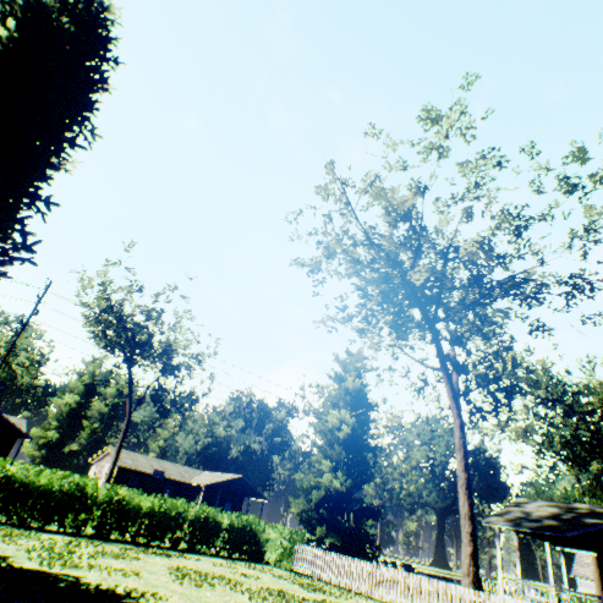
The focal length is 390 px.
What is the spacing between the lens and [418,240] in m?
20.9

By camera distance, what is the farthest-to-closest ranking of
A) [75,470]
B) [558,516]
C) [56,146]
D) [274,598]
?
1. [75,470]
2. [558,516]
3. [56,146]
4. [274,598]

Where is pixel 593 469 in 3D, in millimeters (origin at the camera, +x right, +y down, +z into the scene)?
(27113, 15495, 37207)

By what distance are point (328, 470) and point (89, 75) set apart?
28171mm

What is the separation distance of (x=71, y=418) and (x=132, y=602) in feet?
269

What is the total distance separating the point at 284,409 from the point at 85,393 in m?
41.0

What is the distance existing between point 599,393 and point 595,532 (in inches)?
1131

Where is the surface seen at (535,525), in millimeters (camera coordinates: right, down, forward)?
(13234, 12646, 22813)

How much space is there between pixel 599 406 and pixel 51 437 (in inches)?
3334

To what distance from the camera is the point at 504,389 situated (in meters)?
22.6

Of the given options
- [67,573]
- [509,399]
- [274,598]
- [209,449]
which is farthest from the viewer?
[209,449]

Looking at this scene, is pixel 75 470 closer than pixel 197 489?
No

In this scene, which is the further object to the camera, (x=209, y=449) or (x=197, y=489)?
(x=209, y=449)

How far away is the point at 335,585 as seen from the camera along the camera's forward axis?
2024 cm

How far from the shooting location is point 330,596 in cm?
1668

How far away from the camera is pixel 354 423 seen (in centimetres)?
3072

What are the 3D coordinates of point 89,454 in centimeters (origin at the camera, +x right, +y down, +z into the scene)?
(-4304, 3107, 8054)

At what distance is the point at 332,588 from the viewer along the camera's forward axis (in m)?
19.0

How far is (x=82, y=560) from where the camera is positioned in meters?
12.2

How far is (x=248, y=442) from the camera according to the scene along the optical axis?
71.3 meters

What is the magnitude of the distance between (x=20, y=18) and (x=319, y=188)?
1642 cm

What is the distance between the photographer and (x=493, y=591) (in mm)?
42347

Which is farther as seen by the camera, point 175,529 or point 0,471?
point 175,529
